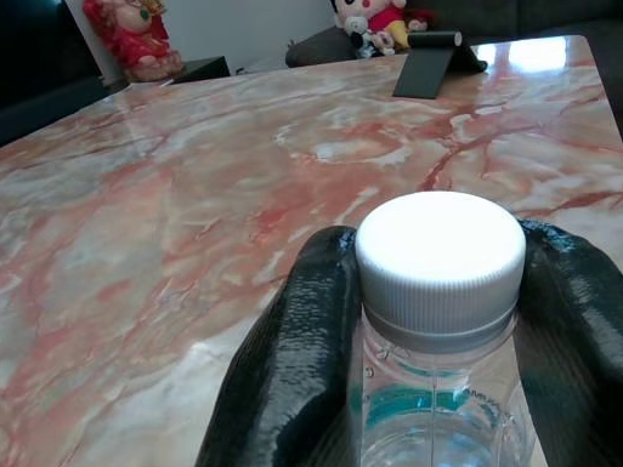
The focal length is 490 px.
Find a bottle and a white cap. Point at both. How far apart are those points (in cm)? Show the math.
Bottle: pixel (448, 346), depth: about 8.2 cm
White cap: pixel (440, 252), depth: about 8.0 cm
Gap across the image: about 1.6 cm
Depth gap = 8.2 - 8.0 = 0.2 cm
Straight-line distance = sqrt(gap across the image^2 + depth gap^2) = sqrt(1.6^2 + 0.2^2) = 1.6 cm
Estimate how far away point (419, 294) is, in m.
0.076
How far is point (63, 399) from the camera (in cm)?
27.0
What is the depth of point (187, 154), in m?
0.557
